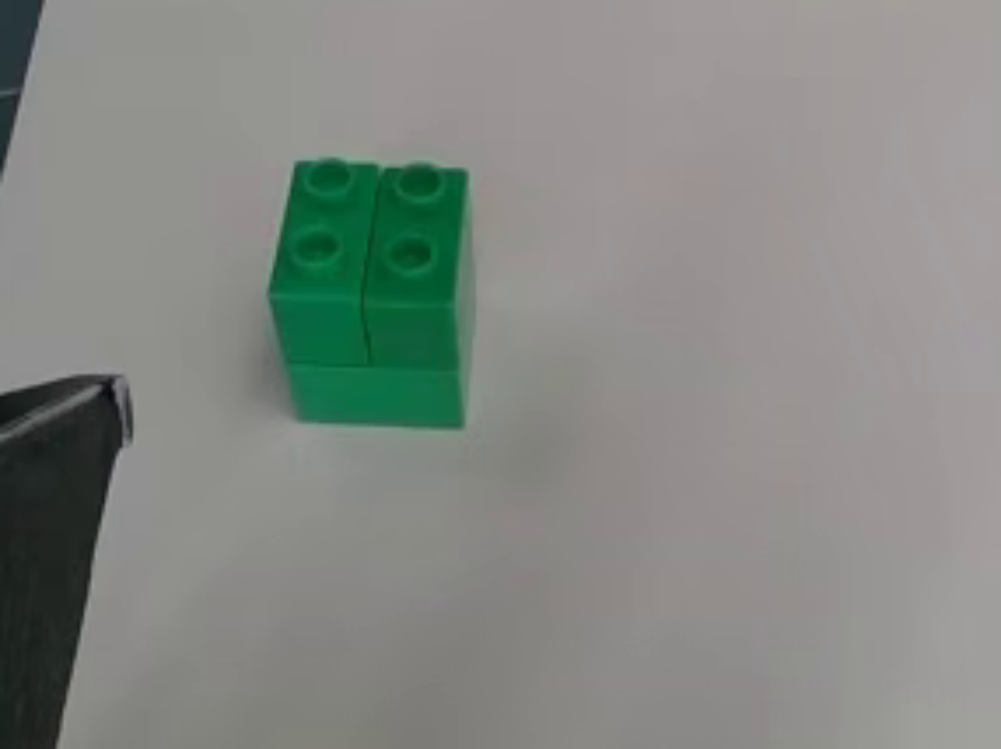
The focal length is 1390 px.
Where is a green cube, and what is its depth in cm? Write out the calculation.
Position in the image: (337, 194)
Endpoints: (317, 367), (329, 161)
Size in pixels = √((329 - 317)² + (367 - 161)²) = 206 px
Real size ≈ 3.4 cm
Distance from the camera = focal length × real size / size in pixels = 1390 × 3.4 / 206 = 22.9 cm
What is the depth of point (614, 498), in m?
0.24
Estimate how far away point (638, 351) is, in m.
0.26
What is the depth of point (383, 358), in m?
0.23
